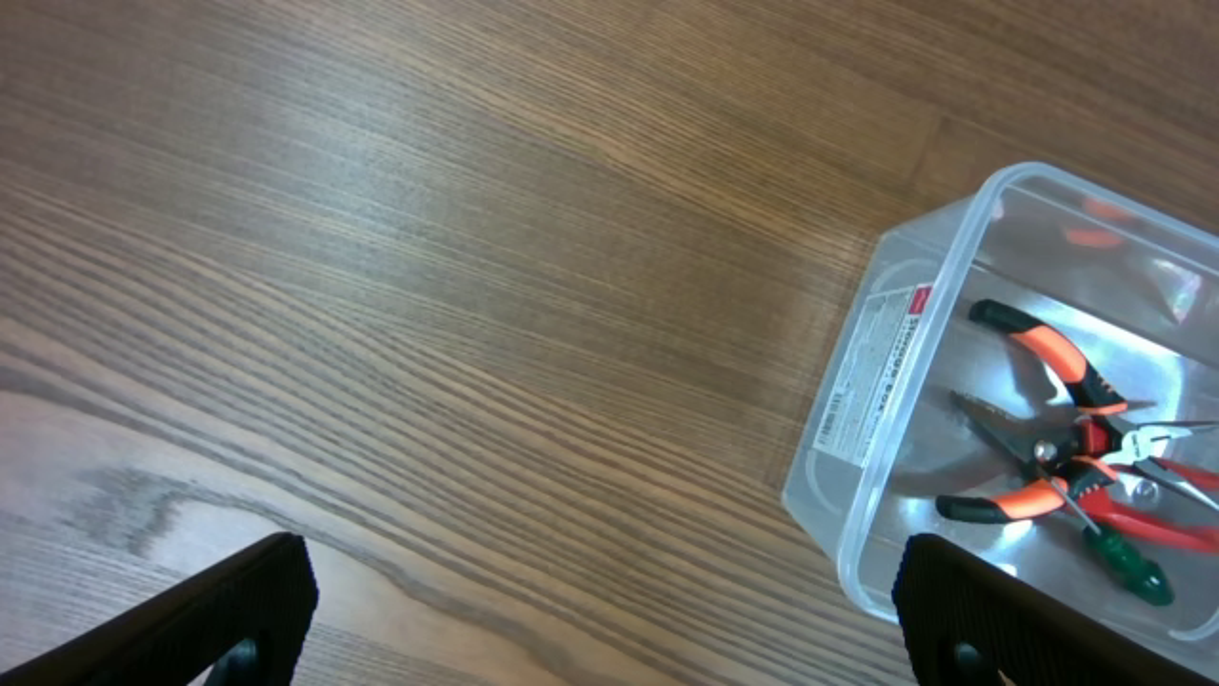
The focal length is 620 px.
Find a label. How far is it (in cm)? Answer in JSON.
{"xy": [879, 349], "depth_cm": 26.7}
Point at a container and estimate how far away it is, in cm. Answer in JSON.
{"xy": [1039, 212], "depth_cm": 26.1}
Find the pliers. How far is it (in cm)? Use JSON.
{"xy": [1090, 450], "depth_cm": 31.9}
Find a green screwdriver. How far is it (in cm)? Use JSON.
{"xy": [1139, 574], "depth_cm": 32.6}
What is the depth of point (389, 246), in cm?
30.8
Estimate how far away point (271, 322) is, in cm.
30.4
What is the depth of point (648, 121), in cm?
31.6
